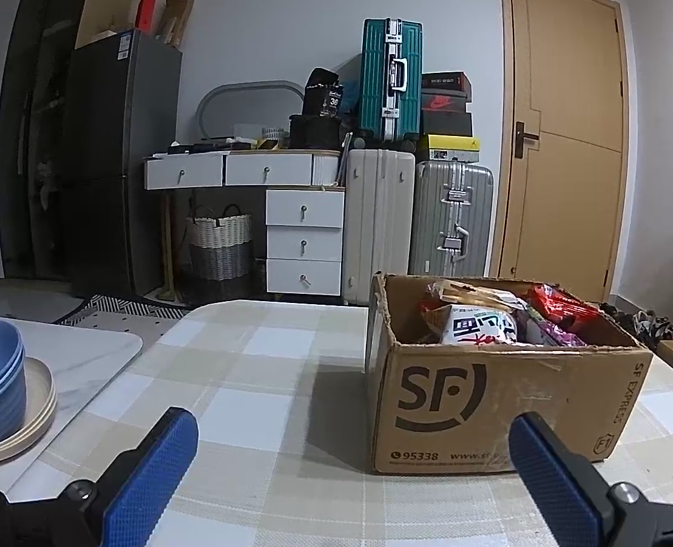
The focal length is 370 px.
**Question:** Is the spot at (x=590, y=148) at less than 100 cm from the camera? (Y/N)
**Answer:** N

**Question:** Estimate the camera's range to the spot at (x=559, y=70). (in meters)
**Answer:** 2.037 m

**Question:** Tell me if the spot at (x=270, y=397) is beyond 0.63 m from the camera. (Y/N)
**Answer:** N

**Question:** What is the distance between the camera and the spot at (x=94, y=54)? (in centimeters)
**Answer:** 173.5 cm

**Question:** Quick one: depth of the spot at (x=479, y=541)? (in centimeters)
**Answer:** 19.1 cm

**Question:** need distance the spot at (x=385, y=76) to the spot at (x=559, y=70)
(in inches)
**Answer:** 55.4 in

